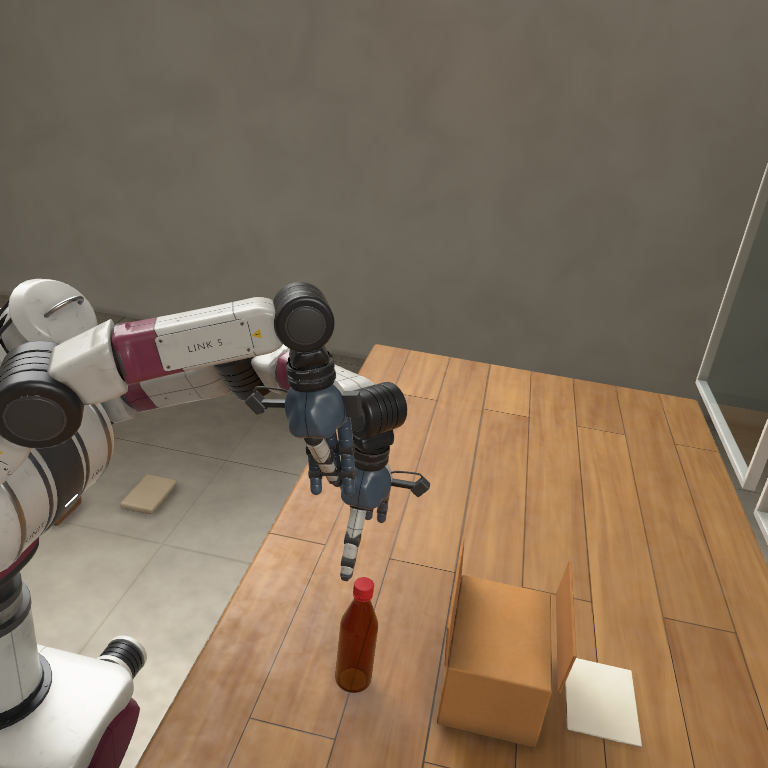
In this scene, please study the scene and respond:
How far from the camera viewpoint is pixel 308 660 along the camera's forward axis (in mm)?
1252

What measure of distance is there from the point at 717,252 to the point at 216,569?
9.363 feet

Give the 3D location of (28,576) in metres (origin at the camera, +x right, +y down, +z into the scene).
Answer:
(-1.204, 0.652, 2.442)

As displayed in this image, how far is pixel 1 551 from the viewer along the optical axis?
102.4 centimetres

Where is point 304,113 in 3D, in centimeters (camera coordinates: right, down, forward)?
(-41.5, -141.2, 376.4)

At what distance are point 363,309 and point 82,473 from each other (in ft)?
10.087

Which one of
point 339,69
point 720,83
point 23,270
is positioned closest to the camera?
point 720,83

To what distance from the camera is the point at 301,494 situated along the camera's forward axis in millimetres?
1684

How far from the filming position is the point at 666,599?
1.487 m

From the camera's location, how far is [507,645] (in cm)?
115.6

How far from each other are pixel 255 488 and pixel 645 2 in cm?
277.4

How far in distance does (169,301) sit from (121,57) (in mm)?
1357

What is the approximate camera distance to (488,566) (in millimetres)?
1523

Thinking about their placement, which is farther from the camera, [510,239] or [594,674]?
[510,239]

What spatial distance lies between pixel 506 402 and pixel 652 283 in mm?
1958

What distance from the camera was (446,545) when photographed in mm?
1571

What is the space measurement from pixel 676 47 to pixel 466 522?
274.7 cm

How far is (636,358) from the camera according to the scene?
396.4 centimetres

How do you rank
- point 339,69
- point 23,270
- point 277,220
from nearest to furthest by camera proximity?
point 339,69
point 277,220
point 23,270

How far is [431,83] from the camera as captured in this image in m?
3.581

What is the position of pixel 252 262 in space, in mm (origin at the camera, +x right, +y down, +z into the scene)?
(-761, -704, 4176)

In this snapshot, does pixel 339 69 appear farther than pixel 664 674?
Yes

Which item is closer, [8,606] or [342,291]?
[8,606]
